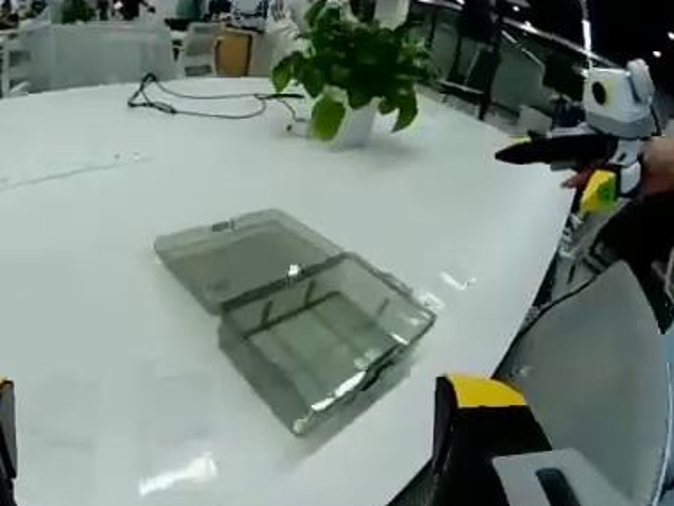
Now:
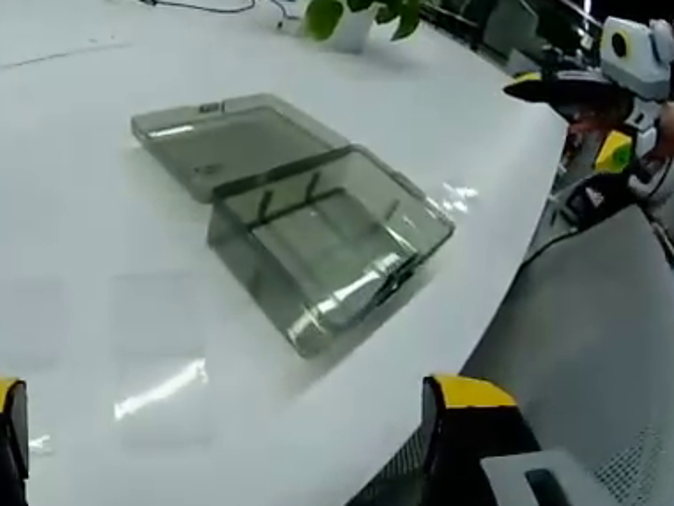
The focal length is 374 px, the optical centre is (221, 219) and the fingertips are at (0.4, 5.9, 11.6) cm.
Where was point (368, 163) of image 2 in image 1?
[360, 268]
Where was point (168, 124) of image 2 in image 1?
[185, 244]
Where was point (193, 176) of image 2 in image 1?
[205, 291]
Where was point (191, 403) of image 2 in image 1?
[201, 479]
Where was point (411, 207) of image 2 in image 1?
[399, 304]
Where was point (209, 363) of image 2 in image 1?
[217, 445]
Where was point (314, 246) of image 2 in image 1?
[312, 346]
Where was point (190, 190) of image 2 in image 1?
[202, 304]
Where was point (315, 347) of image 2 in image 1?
[307, 430]
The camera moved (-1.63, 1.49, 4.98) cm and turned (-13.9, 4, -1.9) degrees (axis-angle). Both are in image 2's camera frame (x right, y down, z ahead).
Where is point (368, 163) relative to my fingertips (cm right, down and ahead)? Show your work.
In image 1: (360, 268)
Lens distortion: small
With the camera's turn undone = (360, 268) rotated by (13.9, -4, 1.9) degrees = (330, 181)
Disparity in x = 330 - 368 = -38 px
Pixels from centre = 330 - 221 = 109 px
Depth = (focal length * move right - pixels from centre * move ahead) / disparity = (374 * (-1.63) - 109 * 4.98) / (-38) = (-609.62 - 542.82) / (-38) = -1152.44 / (-38) = 30.3 cm
Right of the camera: about 12.7 cm
Down from the camera: about -4.8 cm
From the fingertips = (right, down, depth) - fingertips = (12.7, -4.8, 30.3) - (0.4, 5.9, 11.6) = (12.3, -10.7, 18.7) cm
Between the fingers? no
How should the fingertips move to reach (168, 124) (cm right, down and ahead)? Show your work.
In image 1: (185, 244)
Lens distortion: too large to triangulate
Depth: about 31.3 cm
Right of the camera: about -4.5 cm
Down from the camera: about -8.2 cm
From the fingertips = (right, down, depth) - fingertips = (-4.5, -8.2, 31.3) - (0.4, 5.9, 11.6) = (-4.9, -14.1, 19.7) cm
Between the fingers? no
